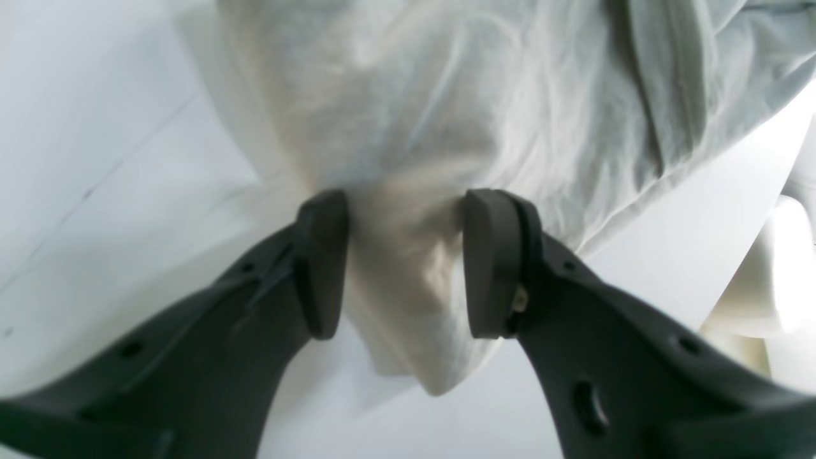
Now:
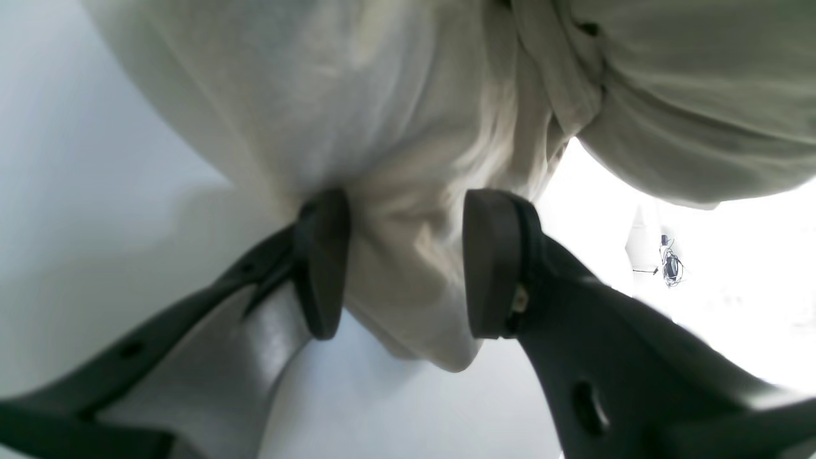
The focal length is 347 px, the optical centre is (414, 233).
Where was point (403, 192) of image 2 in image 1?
[595, 20]
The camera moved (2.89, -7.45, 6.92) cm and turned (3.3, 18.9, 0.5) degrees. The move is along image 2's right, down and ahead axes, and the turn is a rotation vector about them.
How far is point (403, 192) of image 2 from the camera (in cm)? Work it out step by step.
Same point in image 1: (595, 20)
Lens distortion: small
Without the rotation = (595, 20) rotated by (-3.3, -18.9, -0.5) degrees = (462, 65)
Disparity in y = 65 - 192 = -127 px
Pixels from centre = 65 - 233 = -168 px
Depth = (focal length * move down - pixels from centre * move ahead) / disparity = (347 * (-7.45) - (-168) * 6.92) / (-127) = (-2585.15 - (-1162.56)) / (-127) = -1422.59 / (-127) = 11.2 cm
